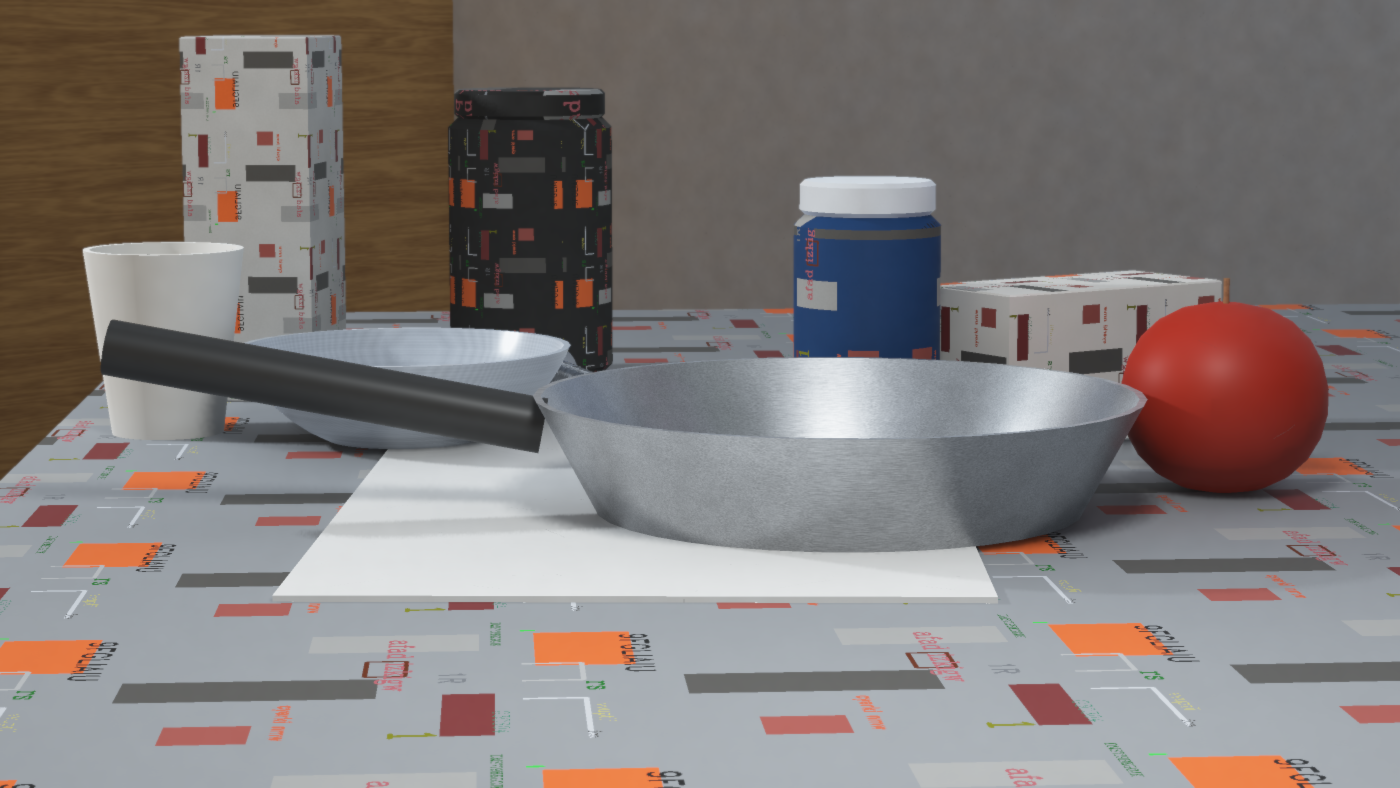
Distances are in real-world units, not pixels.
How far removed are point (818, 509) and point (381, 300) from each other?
172.12 inches

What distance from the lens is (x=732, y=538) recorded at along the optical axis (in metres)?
1.04

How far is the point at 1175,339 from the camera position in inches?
45.35

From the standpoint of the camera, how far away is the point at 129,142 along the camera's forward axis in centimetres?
486.0

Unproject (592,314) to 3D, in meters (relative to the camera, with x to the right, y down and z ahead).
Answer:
(-0.057, -0.042, 1.513)

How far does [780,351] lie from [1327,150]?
2798mm

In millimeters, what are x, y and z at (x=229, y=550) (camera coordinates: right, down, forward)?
(-173, 58, 1053)

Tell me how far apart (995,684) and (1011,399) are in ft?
1.22

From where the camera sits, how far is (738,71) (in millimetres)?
4997

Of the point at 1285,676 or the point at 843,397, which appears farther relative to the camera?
the point at 843,397

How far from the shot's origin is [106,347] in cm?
110.2

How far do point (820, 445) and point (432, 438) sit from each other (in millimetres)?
308

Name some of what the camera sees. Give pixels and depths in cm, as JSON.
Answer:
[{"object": "box", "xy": [268, 173], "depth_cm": 143.1}, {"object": "cup", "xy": [171, 304], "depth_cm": 130.6}]

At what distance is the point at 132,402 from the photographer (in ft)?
4.33

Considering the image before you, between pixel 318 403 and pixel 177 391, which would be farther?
pixel 177 391

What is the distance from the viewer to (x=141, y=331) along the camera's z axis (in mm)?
1107

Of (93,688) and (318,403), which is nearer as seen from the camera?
(93,688)

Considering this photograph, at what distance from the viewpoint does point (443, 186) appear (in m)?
5.45
